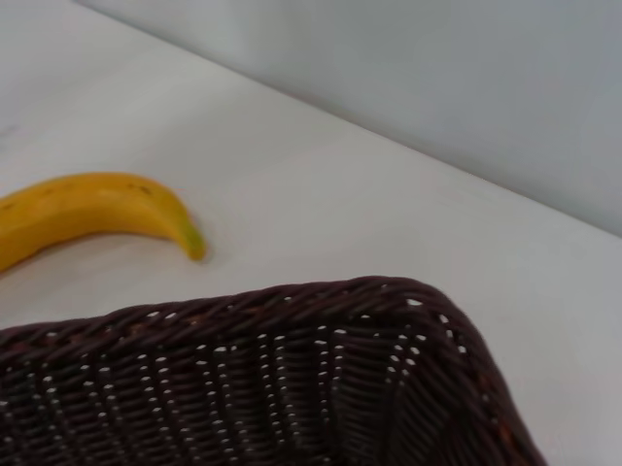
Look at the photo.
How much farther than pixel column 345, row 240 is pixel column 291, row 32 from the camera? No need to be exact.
Pixel column 291, row 32 sits deeper in the scene than pixel column 345, row 240, by 6 cm.

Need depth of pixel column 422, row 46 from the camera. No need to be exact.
Along the camera's viewing axis, pixel column 422, row 46 is 37 cm out.

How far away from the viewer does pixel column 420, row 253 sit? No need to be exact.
Pixel column 420, row 253 sits 36 cm from the camera.

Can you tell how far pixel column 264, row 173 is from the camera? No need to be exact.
Relative to the camera, pixel column 264, row 173 sits at a depth of 42 cm.

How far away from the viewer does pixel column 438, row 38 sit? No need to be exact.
From the viewpoint of this photo, pixel column 438, row 38 is 36 cm away.

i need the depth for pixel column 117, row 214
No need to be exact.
In camera coordinates, pixel column 117, row 214 has a depth of 38 cm.

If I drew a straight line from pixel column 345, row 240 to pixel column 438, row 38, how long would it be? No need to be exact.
Taking depth into account, pixel column 345, row 240 and pixel column 438, row 38 are 14 cm apart.

